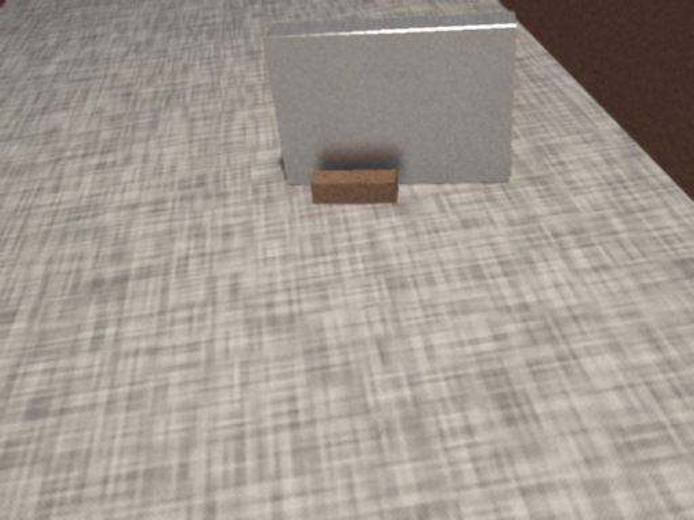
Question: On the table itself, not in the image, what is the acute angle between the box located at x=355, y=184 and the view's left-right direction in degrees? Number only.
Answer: 8

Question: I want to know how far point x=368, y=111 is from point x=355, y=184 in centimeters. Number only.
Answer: 4.6

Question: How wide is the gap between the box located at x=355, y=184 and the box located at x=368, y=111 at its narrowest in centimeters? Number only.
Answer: 0.8

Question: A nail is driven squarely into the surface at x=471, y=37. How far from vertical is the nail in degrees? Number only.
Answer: 90

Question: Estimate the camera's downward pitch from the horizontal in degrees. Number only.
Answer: 37

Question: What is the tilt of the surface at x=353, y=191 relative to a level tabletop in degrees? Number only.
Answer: 90

